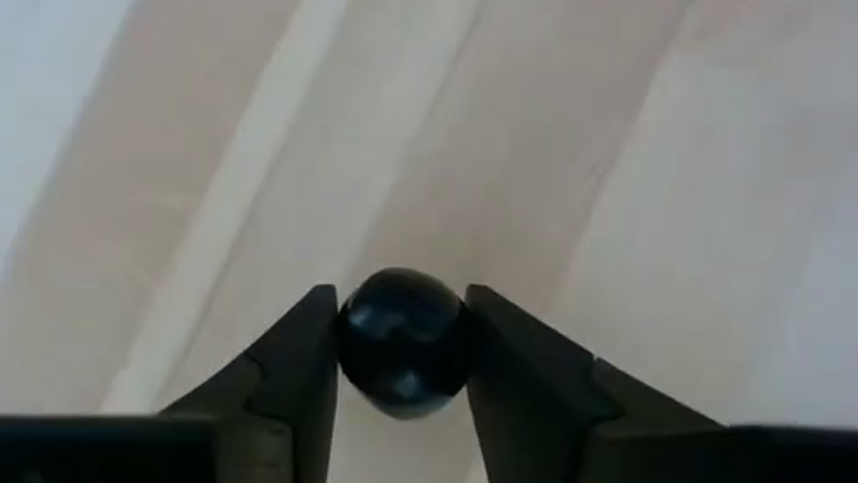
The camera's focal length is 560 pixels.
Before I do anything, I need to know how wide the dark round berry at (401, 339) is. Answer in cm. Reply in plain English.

Edge to edge, the dark round berry at (401, 339) spans 2.3 centimeters.

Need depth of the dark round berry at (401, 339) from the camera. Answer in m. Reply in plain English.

The camera sees the dark round berry at (401, 339) at a depth of 0.087 meters.

